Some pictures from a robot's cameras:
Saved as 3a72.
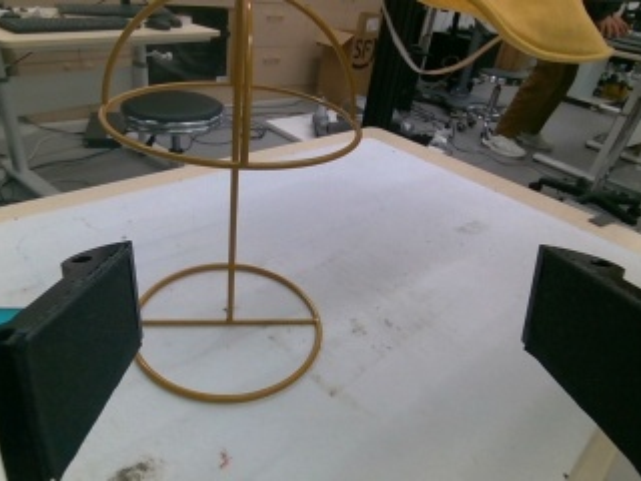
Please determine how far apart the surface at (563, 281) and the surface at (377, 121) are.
1.62 metres
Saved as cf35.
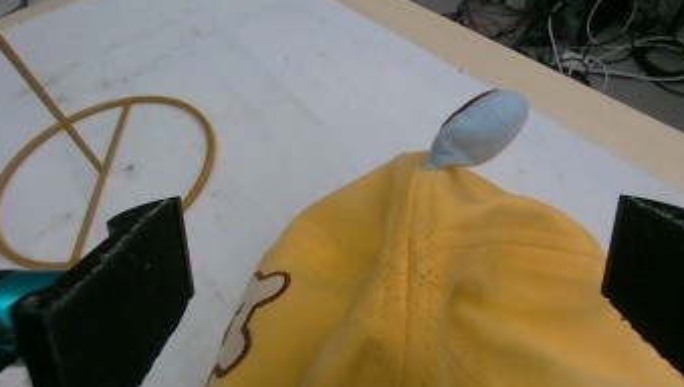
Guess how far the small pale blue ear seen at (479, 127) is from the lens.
0.13 metres
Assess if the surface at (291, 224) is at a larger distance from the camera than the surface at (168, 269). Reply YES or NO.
YES
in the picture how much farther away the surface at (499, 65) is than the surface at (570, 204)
0.11 metres
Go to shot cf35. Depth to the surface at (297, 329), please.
0.13 metres
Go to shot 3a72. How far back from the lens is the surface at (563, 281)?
0.09 metres
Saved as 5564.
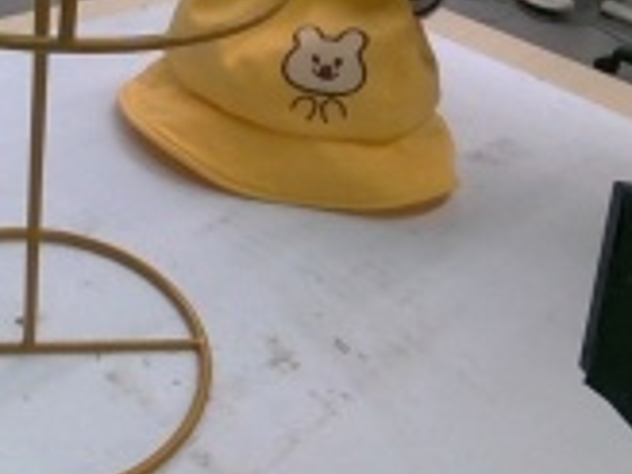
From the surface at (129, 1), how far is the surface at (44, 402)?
0.44 metres
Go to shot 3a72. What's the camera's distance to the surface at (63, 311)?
0.06 metres
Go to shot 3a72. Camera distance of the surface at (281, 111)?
3.01 metres
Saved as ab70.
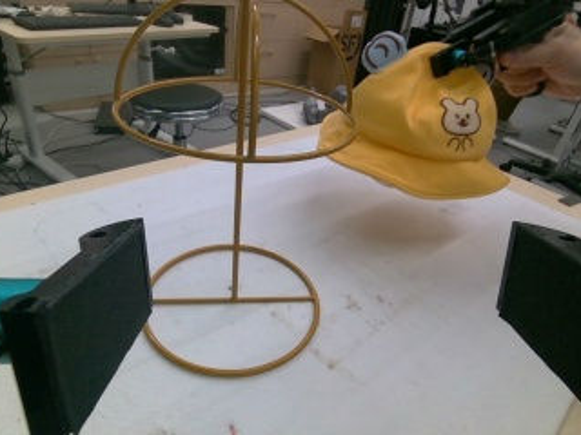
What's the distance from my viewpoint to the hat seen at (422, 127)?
0.39 metres
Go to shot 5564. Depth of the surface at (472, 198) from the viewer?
0.53 metres
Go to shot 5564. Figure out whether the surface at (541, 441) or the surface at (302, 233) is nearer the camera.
the surface at (541, 441)
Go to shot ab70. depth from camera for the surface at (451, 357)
0.34 metres
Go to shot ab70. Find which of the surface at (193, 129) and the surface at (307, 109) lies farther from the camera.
the surface at (307, 109)
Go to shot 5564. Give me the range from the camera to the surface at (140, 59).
0.59 metres
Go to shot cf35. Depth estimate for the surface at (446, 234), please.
0.11 metres
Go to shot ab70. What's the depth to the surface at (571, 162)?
2.34 metres
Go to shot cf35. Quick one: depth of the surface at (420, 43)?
0.39 metres
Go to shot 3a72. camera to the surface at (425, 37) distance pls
3.65 metres
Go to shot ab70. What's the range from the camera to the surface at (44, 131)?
2.10 metres
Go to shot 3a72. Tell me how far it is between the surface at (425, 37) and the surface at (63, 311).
4.06 metres
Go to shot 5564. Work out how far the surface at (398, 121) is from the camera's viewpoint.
0.48 metres
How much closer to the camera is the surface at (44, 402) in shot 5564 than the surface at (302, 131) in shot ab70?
0.42 metres
